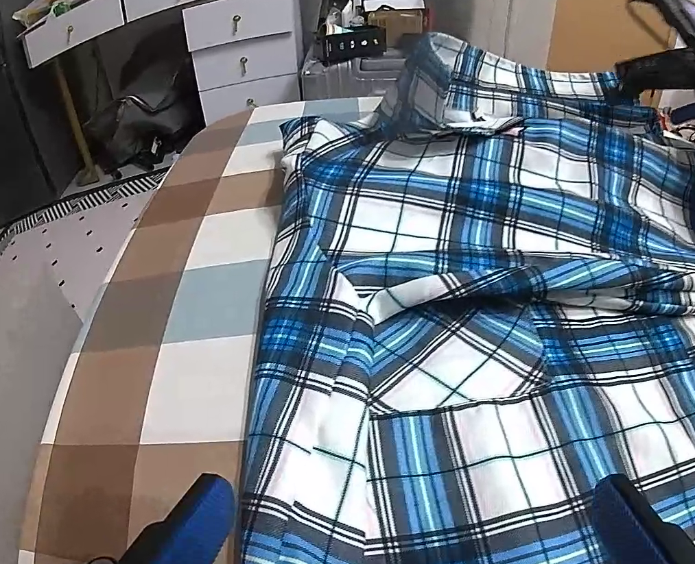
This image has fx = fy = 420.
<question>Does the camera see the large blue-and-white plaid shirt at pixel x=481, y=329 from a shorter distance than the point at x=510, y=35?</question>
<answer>yes</answer>
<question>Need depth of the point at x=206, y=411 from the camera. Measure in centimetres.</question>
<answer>Looks like 20.1 cm.</answer>
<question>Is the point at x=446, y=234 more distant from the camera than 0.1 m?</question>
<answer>yes</answer>
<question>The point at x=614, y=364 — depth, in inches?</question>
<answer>8.1 in or so.</answer>
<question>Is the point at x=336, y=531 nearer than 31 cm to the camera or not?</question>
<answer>yes</answer>
